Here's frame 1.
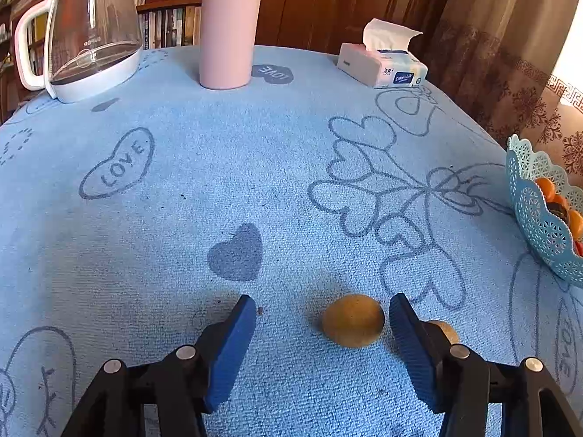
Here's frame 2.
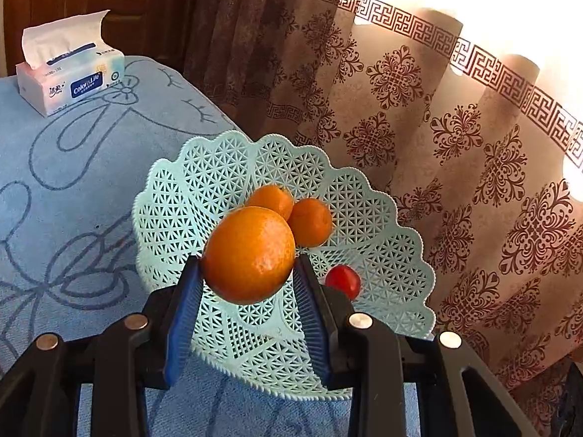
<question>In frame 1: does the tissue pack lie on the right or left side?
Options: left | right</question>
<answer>right</answer>
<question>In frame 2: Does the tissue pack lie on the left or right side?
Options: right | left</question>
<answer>left</answer>
